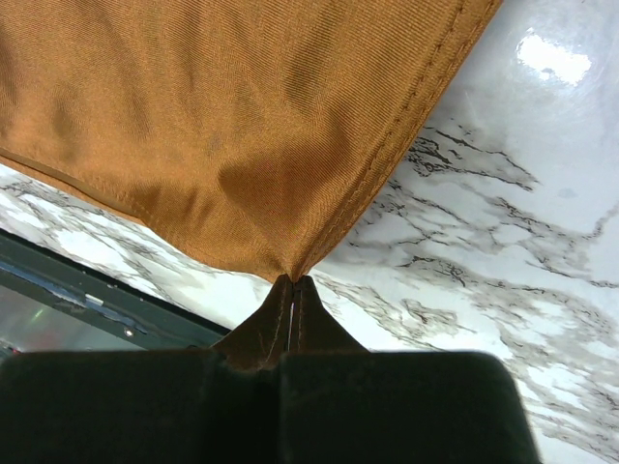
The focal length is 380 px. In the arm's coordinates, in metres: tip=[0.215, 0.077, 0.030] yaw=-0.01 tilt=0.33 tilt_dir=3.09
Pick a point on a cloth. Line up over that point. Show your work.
Cloth: pixel (242, 128)
Spot straight below the gripper: (312, 246)
Error right in the picture ≈ -0.023 m
Error up in the picture ≈ 0.056 m
Picture right, in the arm's axes = (cos(yaw), sin(yaw)) = (cos(-0.01), sin(-0.01)) = (1.000, -0.010)
Picture up, in the arm's axes = (-sin(yaw), cos(yaw)) = (0.010, 1.000)
Move = error right · picture right + error up · picture up = -0.023 · (1.000, -0.010) + 0.056 · (0.010, 1.000) = (-0.022, 0.056) m
Target = tip + move = (0.215, 0.077) + (-0.022, 0.056) = (0.193, 0.133) m
Length of the move = √((-0.022)² + 0.056²) = 0.060 m
Lined up before moving (within 0.02 m)? 0.060 ≥ 0.02, so no
